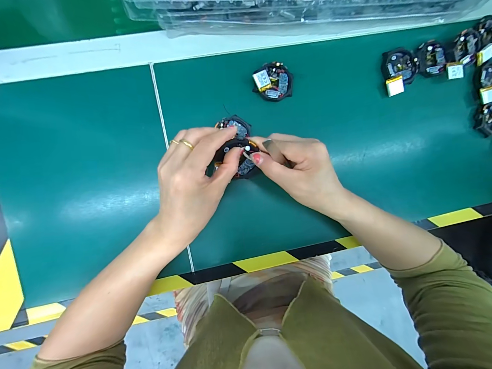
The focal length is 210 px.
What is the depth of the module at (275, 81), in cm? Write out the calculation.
Edge pixels: (252, 78), (292, 78)
True size: about 5.4 cm
Size in the image = 292 - 252 = 40 px
Depth = focal length * true size / size in the image = 210 * 5.4 / 40 = 28.4 cm
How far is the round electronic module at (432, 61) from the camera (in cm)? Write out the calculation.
Edge pixels: (431, 40), (431, 76)
True size: about 5.3 cm
Size in the image = 76 - 40 = 36 px
Depth = focal length * true size / size in the image = 210 * 5.3 / 36 = 30.9 cm
